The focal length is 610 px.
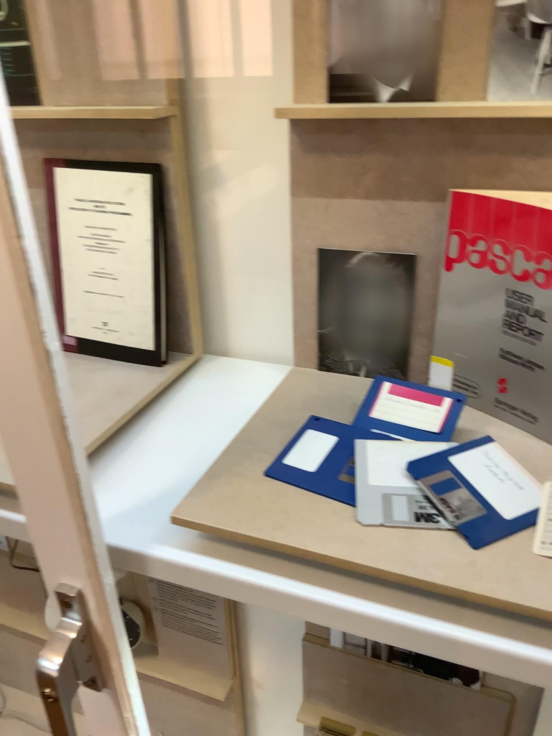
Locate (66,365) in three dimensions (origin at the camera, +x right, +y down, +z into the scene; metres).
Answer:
(-0.25, 0.01, 0.74)

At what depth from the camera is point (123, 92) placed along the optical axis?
0.68 metres

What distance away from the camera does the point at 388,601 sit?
1.49 ft

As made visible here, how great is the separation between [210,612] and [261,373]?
0.52 metres

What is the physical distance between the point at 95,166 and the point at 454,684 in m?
0.88

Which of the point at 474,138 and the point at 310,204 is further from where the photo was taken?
the point at 310,204

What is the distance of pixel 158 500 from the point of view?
57cm

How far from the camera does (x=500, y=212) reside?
0.54 meters

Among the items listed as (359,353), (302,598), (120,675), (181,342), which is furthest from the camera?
(181,342)

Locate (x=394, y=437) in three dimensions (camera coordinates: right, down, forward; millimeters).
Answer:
(109, 70, 560)

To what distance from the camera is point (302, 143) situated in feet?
2.10

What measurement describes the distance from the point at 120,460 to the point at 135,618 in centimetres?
61

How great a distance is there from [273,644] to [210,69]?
93 centimetres

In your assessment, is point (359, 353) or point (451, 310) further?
point (359, 353)

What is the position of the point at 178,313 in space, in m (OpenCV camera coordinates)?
(-0.12, -0.06, 0.76)

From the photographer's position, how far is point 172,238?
0.72m

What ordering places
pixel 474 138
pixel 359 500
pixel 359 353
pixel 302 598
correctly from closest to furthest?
pixel 302 598 < pixel 359 500 < pixel 474 138 < pixel 359 353

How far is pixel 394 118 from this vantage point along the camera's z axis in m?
0.57

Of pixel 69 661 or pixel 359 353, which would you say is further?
pixel 359 353

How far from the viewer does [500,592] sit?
1.36 ft

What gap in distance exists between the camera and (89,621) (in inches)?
20.2

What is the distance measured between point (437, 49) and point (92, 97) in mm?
373

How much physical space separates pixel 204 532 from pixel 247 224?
1.25 ft
